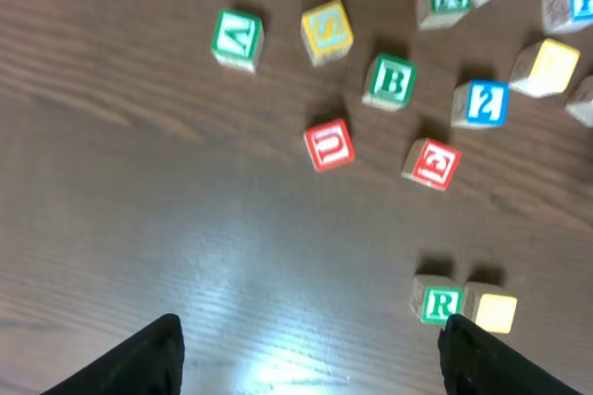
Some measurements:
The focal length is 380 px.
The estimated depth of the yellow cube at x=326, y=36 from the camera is 26 cm.
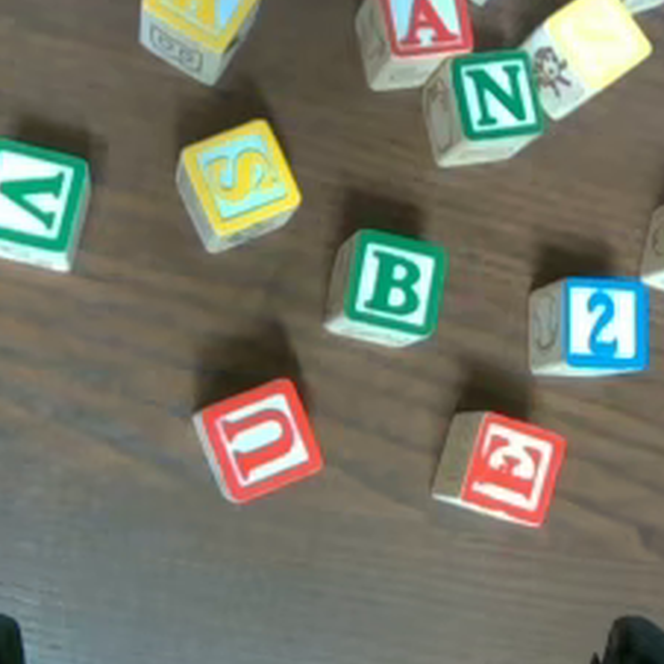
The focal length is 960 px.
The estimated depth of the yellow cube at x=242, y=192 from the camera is 30 cm.
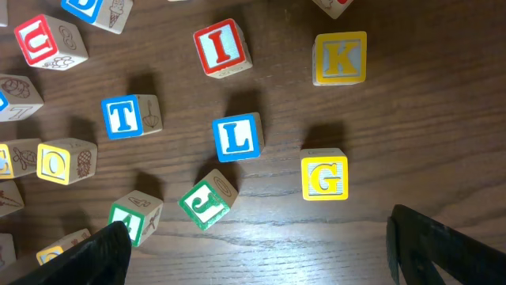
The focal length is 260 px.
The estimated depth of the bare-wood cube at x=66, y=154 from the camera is 20 cm.
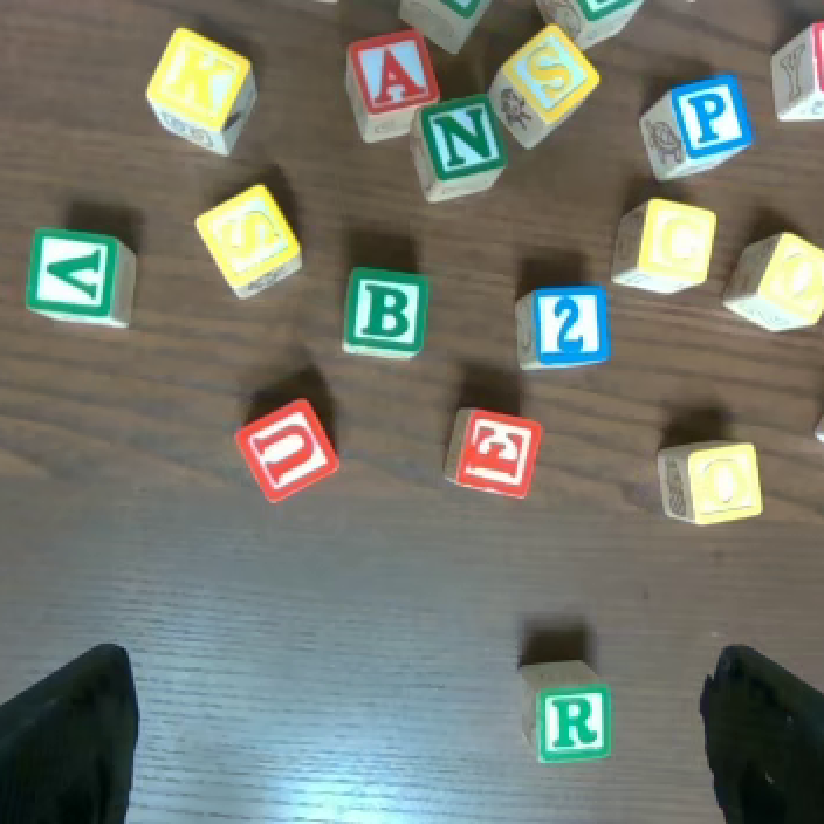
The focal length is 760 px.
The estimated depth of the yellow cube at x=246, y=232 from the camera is 28 cm.
